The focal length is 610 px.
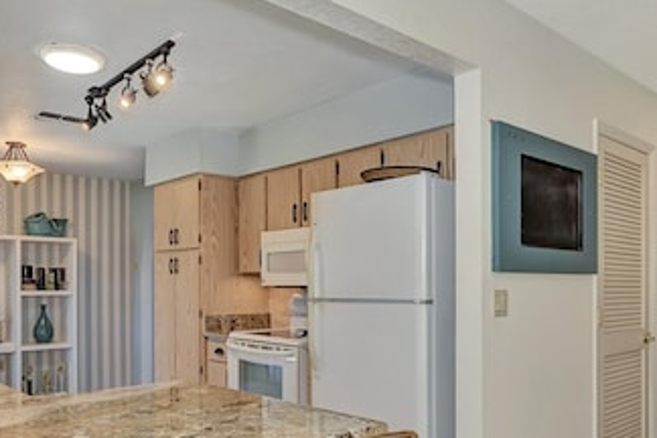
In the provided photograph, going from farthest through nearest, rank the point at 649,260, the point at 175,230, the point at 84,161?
1. the point at 84,161
2. the point at 175,230
3. the point at 649,260

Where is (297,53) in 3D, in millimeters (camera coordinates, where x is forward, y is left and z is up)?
(3081, 156, 793)

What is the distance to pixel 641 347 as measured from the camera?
11.4ft

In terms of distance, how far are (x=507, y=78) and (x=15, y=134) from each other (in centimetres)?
358

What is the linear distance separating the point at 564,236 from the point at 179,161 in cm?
282

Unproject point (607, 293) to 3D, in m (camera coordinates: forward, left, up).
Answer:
(3.19, -1.45, -0.40)

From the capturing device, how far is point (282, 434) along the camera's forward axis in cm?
133

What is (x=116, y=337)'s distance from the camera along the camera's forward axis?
242 inches

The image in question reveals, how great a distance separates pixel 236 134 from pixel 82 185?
2.40m

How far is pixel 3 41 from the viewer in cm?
282

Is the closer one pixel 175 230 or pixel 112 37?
pixel 112 37

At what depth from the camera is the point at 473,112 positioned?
247 cm

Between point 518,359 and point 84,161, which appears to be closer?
point 518,359

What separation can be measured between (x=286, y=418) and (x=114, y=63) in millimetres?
2236

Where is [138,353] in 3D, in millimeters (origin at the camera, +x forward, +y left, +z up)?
(6240, 1986, -1422)

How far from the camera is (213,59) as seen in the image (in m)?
3.12

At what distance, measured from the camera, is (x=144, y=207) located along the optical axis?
6430 millimetres

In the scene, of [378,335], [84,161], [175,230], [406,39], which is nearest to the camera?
[406,39]

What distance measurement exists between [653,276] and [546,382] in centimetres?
139

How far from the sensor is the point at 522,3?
2.61 metres

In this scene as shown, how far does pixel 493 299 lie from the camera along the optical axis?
243 cm

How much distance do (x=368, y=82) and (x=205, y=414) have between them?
241 centimetres
